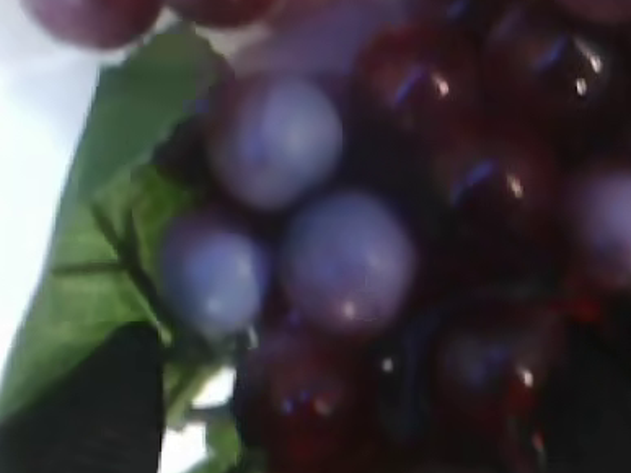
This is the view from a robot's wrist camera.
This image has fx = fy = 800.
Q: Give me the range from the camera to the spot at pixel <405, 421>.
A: About 4 in.
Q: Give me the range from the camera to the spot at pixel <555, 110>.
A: About 4 in.
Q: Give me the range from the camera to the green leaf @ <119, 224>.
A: About 4 in.
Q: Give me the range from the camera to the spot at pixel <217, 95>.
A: About 4 in.
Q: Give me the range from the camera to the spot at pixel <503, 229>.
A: About 4 in.
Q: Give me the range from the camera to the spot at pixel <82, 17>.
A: About 4 in.
